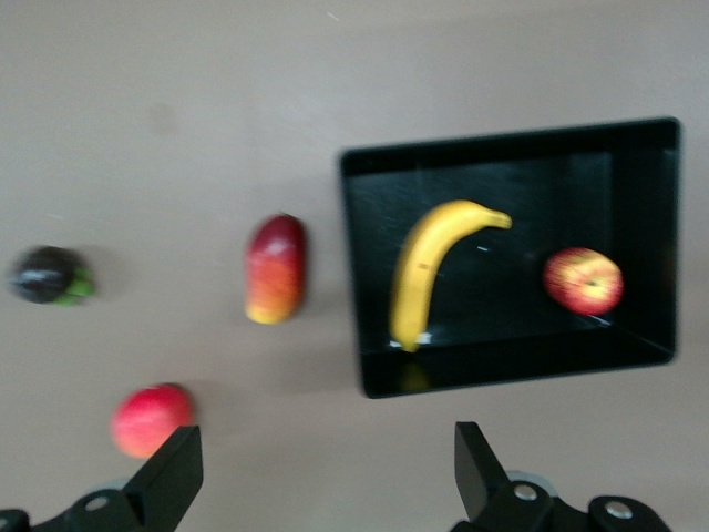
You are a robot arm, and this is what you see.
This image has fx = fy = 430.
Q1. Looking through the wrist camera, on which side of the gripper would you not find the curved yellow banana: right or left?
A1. left

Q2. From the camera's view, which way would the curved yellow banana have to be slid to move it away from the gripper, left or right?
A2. right

